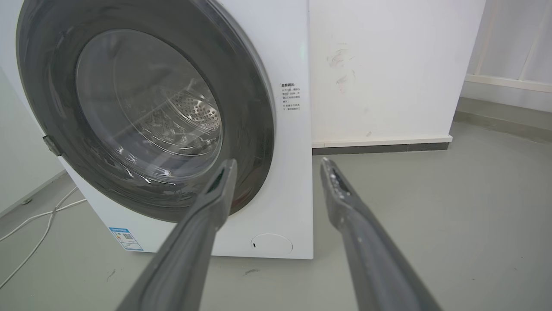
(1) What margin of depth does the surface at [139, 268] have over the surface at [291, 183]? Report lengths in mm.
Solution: Around 218 millimetres.
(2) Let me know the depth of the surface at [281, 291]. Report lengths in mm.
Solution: Around 574 millimetres.
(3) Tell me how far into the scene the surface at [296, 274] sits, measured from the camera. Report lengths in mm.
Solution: Around 611 millimetres.
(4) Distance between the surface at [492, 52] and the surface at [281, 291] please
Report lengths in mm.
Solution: Around 1672 millimetres.
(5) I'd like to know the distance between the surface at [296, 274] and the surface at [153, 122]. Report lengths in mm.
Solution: Around 560 millimetres.
